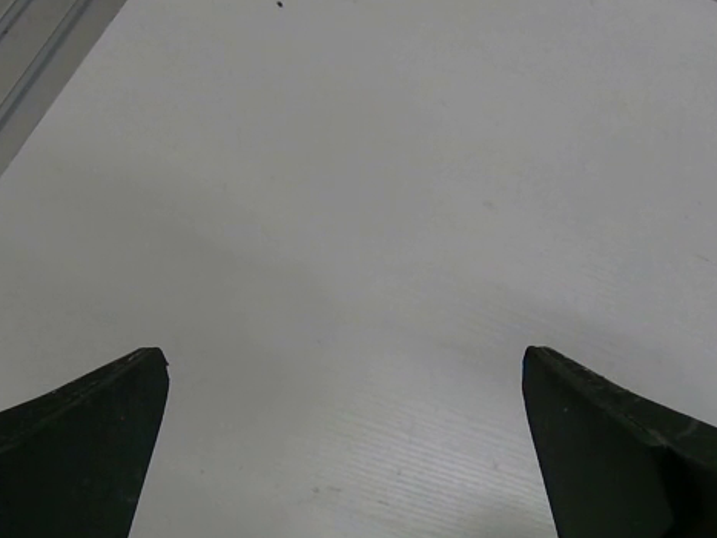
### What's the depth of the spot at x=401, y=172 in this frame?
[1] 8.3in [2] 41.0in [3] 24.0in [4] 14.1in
4

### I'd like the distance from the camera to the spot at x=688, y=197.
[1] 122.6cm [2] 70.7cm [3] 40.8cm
3

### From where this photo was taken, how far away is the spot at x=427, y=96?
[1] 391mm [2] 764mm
1

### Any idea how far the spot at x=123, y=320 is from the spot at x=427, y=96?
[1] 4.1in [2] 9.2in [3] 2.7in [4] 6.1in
2

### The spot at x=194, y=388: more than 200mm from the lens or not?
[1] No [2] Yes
2

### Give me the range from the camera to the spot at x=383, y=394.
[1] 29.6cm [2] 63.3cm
1

